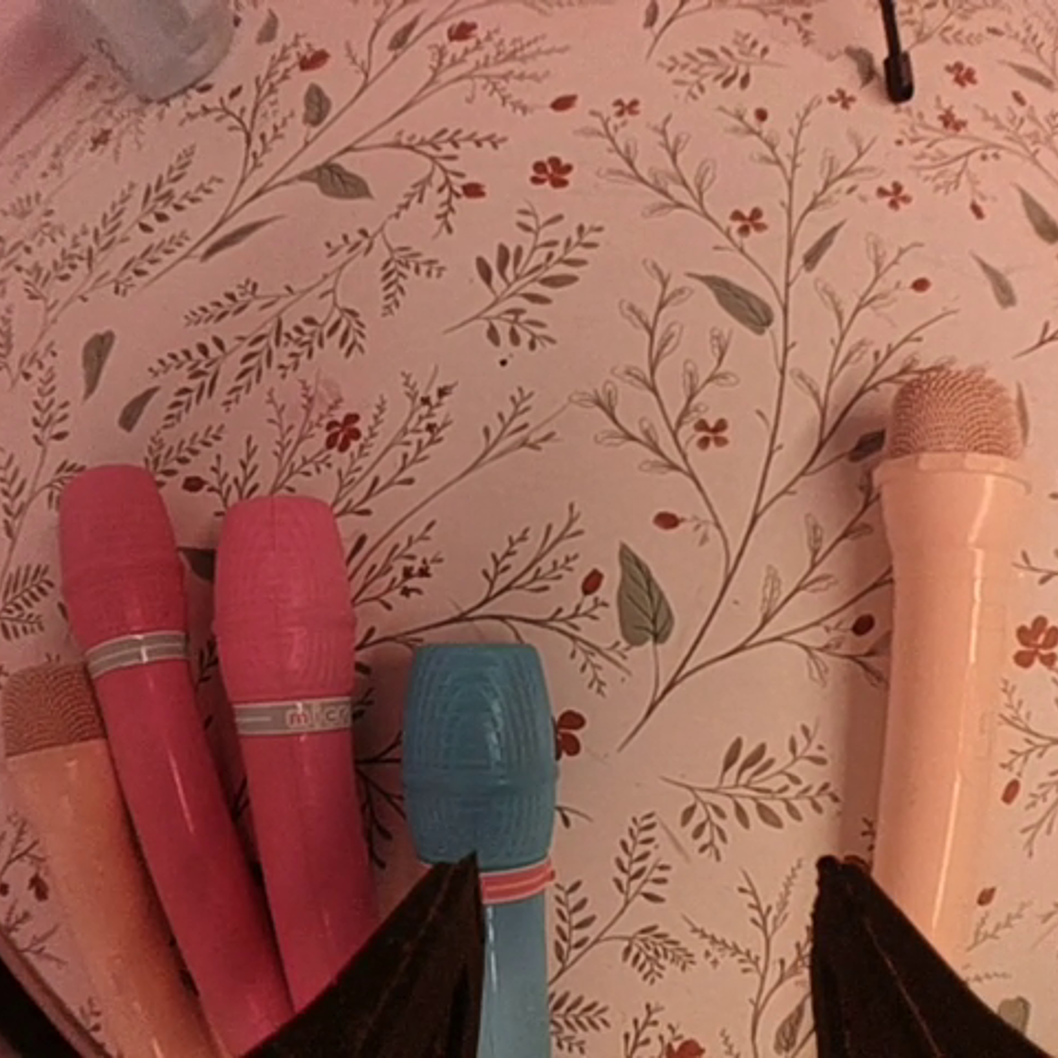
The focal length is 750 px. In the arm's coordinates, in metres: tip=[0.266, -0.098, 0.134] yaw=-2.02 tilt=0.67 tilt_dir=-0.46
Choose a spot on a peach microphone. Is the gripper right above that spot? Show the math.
Peach microphone: pixel (56, 739)
Spot straight below the gripper: (645, 782)
Gap right in the image ≈ -0.188 m
Gap up in the image ≈ 0.003 m
Image right, in the arm's axes = (cos(yaw), sin(yaw)) = (cos(-2.02), sin(-2.02)) = (-0.434, -0.901)
Image up, in the arm's axes = (-sin(yaw), cos(yaw)) = (0.901, -0.434)
Move = gap right · image right + gap up · image up = -0.188 · (-0.434, -0.901) + 0.003 · (0.901, -0.434) = (0.084, 0.168) m
Target = tip + move = (0.266, -0.098) + (0.084, 0.168) = (0.350, 0.070) m
Length of the move = √(0.084² + 0.168²) = 0.188 m
Lined up (within 0.02 m)? 0.188 ≥ 0.02, so no
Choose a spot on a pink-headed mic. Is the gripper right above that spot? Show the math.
Pink-headed mic: pixel (124, 578)
Spot straight below the gripper: (645, 782)
Gap right in the image ≈ -0.165 m
Gap up in the image ≈ 0.056 m
Image right, in the arm's axes = (cos(yaw), sin(yaw)) = (cos(-2.02), sin(-2.02)) = (-0.434, -0.901)
Image up, in the arm's axes = (-sin(yaw), cos(yaw)) = (0.901, -0.434)
Move = gap right · image right + gap up · image up = -0.165 · (-0.434, -0.901) + 0.056 · (0.901, -0.434) = (0.122, 0.124) m
Target = tip + move = (0.266, -0.098) + (0.122, 0.124) = (0.388, 0.026) m
Length of the move = √(0.122² + 0.124²) = 0.174 m
Lined up (within 0.02 m)? 0.174 ≥ 0.02, so no
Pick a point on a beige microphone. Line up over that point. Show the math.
Beige microphone: pixel (951, 479)
Spot straight below the gripper: (645, 782)
Gap right in the image ≈ 0.086 m
Gap up in the image ≈ 0.085 m
Image right, in the arm's axes = (cos(yaw), sin(yaw)) = (cos(-2.02), sin(-2.02)) = (-0.434, -0.901)
Image up, in the arm's axes = (-sin(yaw), cos(yaw)) = (0.901, -0.434)
Move = gap right · image right + gap up · image up = 0.086 · (-0.434, -0.901) + 0.085 · (0.901, -0.434) = (0.039, -0.114) m
Target = tip + move = (0.266, -0.098) + (0.039, -0.114) = (0.305, -0.212) m
Length of the move = √(0.039² + (-0.114)²) = 0.120 m
Lined up before the move (within 0.02 m)? 0.120 ≥ 0.02, so no
